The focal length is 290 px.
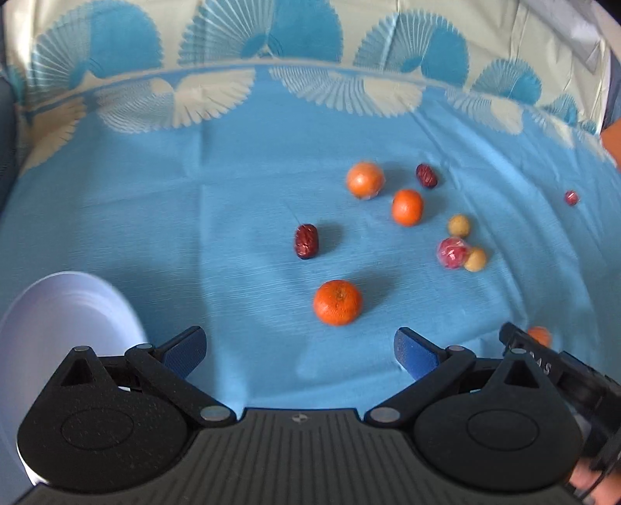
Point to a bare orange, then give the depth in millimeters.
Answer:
[338,302], 209 millimeters

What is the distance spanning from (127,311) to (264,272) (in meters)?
0.117

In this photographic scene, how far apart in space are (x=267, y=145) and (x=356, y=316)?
220mm

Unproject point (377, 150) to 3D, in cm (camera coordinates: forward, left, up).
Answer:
(33.0, -9.2, 13.4)

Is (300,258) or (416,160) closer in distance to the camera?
(300,258)

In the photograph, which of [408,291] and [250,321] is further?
[408,291]

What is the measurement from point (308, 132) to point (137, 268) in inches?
9.92

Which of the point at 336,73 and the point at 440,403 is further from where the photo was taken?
the point at 336,73

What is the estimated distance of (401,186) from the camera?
30.3cm

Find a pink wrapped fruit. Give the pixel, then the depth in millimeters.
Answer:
[452, 253], 247 millimeters

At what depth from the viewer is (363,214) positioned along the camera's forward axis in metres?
0.279

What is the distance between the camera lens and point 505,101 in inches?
18.25

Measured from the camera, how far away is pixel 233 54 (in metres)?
0.373

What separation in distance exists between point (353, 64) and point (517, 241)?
15.64 inches

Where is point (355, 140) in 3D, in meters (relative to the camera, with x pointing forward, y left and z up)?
(0.336, -0.066, 0.149)

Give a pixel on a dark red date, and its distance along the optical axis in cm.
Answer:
(306, 241), 24.1 cm

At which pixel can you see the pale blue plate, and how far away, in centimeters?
(58, 311), 18.7 centimeters

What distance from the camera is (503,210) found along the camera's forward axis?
0.302 m

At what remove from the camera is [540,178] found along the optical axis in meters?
0.354

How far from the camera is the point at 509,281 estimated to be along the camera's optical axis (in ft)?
0.819

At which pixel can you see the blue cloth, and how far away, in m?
(233, 194), 0.279 m

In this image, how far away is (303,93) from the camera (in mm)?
383
